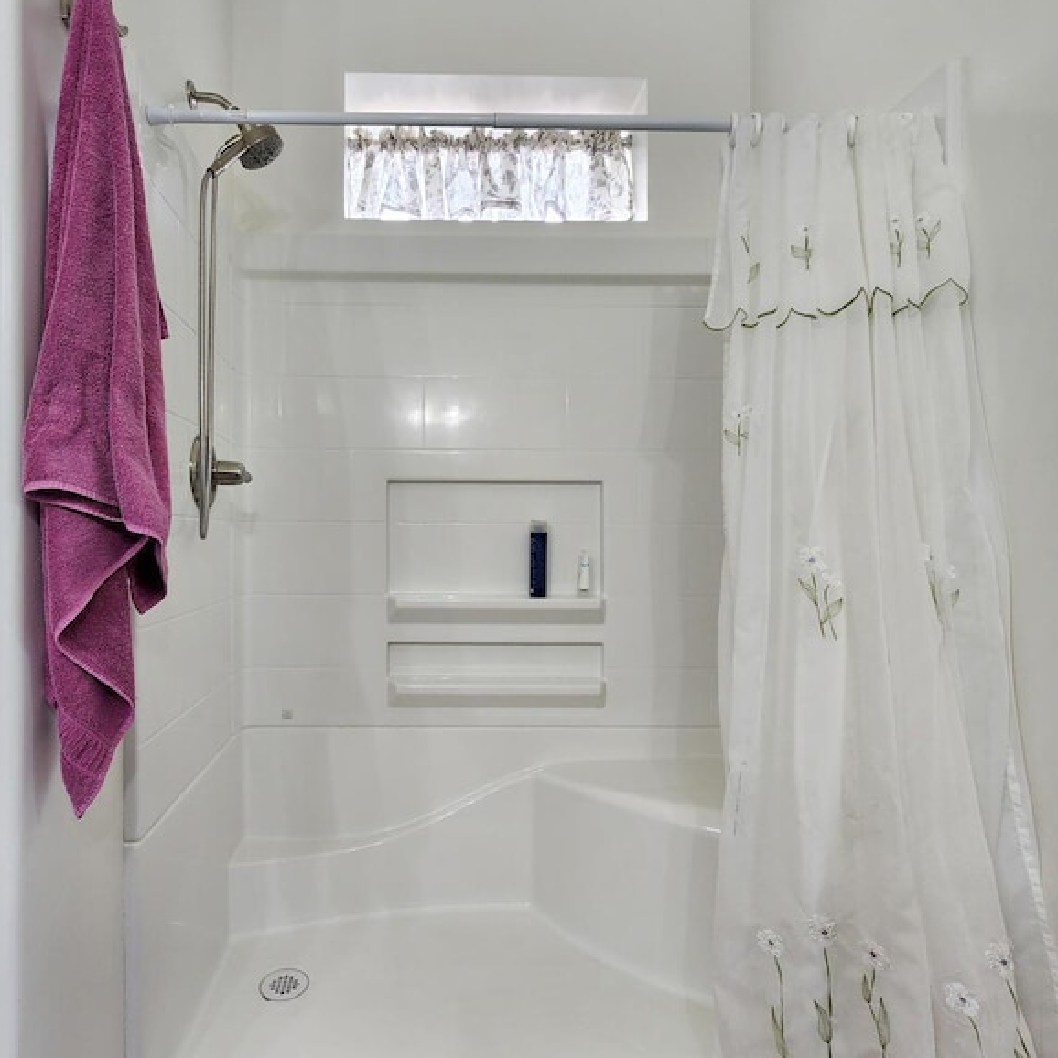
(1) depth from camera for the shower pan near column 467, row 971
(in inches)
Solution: 71.9 in
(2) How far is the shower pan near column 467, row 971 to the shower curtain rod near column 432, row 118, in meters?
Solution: 1.684 m
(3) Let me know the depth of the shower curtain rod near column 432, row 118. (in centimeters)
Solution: 149.2 cm
